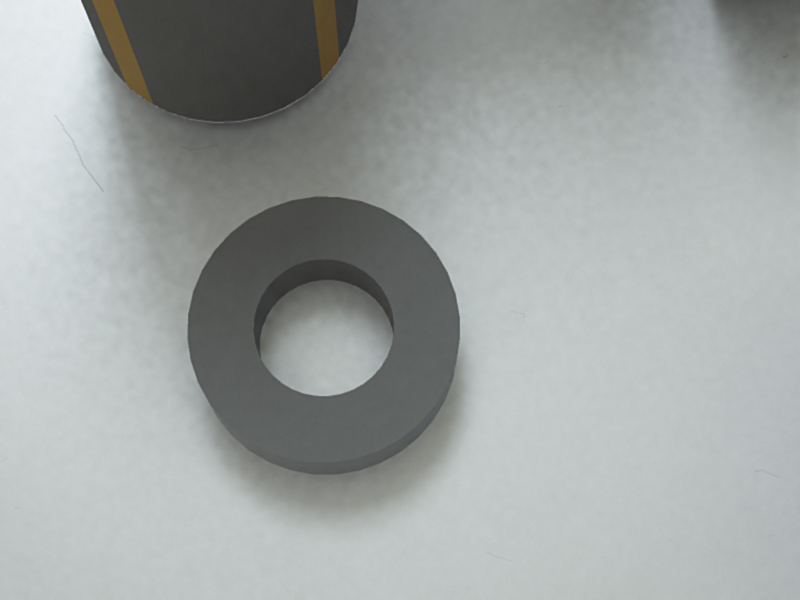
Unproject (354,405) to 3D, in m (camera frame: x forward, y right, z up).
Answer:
(0.405, -0.010, -0.024)

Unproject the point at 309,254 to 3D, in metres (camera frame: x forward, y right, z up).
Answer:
(0.413, -0.021, 0.010)

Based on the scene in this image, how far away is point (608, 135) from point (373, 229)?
67 millimetres

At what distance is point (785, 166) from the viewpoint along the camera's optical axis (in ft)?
1.44

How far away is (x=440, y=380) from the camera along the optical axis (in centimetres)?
40.6

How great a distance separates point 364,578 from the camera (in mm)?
414

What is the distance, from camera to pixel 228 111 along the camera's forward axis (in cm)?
42.9

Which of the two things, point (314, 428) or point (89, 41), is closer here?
point (314, 428)

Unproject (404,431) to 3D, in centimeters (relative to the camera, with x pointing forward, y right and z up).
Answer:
(40.3, 0.1, -3.0)

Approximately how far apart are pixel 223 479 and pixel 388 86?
0.10 meters

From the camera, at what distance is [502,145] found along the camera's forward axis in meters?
0.44

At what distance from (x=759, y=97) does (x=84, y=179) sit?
167 millimetres

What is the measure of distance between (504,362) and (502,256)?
2.6cm

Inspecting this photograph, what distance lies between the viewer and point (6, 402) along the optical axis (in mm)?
424

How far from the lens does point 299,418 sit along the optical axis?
1.325ft

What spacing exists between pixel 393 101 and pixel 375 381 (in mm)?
77

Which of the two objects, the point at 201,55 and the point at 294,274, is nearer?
the point at 201,55

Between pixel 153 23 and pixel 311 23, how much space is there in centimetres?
3.9

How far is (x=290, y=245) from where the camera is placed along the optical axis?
16.29 inches

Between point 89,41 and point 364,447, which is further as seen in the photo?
point 89,41

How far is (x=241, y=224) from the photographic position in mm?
415
